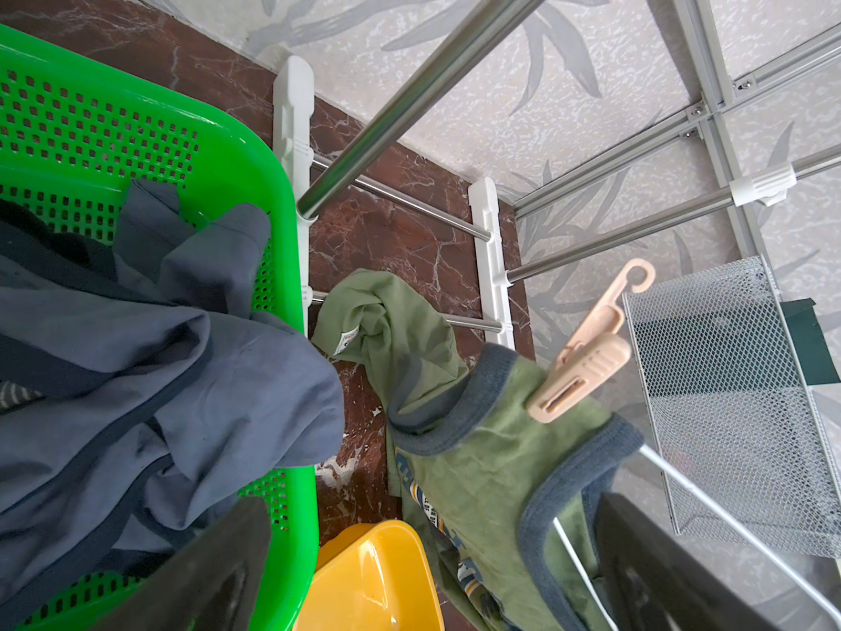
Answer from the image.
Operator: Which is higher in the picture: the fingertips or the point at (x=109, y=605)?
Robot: the fingertips
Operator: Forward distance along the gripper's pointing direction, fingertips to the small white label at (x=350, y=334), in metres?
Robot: approx. 0.272m
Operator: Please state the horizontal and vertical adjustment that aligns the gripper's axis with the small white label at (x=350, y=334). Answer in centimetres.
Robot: left by 8.7cm, then down by 10.4cm
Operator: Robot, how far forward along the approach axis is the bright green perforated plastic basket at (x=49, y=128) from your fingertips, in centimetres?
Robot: approx. 21.1cm
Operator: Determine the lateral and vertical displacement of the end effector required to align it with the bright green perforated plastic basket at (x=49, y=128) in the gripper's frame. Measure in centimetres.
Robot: left by 26.5cm, then up by 8.5cm
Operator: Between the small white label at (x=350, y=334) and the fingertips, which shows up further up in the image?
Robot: the small white label at (x=350, y=334)
